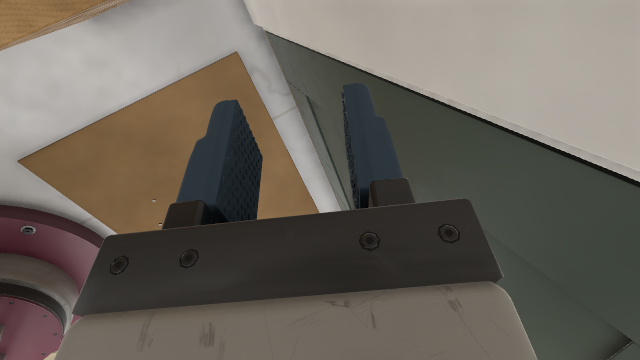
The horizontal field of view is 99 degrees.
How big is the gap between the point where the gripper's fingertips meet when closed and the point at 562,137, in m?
0.139

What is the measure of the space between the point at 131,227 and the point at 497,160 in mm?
918

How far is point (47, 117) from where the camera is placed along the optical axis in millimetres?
601

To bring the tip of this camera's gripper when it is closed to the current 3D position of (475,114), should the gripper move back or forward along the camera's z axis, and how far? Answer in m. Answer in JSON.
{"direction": "forward", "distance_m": 0.084}

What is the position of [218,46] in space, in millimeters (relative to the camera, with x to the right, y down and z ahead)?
(-245, -322, 665)

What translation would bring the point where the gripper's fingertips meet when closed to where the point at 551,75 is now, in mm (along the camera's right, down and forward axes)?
(123, -25, 5)

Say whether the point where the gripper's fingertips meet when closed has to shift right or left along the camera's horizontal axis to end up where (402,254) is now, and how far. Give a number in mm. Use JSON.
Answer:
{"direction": "right", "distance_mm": 29}

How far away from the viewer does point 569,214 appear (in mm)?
187

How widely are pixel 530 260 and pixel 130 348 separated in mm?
300

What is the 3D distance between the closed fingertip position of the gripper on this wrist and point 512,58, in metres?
0.121

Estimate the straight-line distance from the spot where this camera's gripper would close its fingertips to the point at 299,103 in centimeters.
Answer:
67.4

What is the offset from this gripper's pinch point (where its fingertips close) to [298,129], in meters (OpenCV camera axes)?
(-0.058, -0.134, 0.745)

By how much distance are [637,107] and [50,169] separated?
36.62 inches

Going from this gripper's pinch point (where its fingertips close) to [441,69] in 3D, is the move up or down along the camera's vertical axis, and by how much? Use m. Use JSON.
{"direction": "up", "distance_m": 0.053}

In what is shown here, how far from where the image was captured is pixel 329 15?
0.996 feet

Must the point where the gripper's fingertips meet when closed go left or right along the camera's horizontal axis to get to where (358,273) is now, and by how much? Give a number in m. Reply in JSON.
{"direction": "right", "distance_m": 0.019}

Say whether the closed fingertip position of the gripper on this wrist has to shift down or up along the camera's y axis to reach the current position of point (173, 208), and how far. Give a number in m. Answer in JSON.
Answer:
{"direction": "down", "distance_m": 0.034}

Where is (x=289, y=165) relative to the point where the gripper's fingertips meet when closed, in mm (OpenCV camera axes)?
(-92, -23, 794)

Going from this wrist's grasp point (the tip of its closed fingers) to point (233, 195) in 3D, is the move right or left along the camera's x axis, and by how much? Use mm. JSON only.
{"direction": "left", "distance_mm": 20}

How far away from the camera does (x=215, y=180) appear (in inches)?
3.52
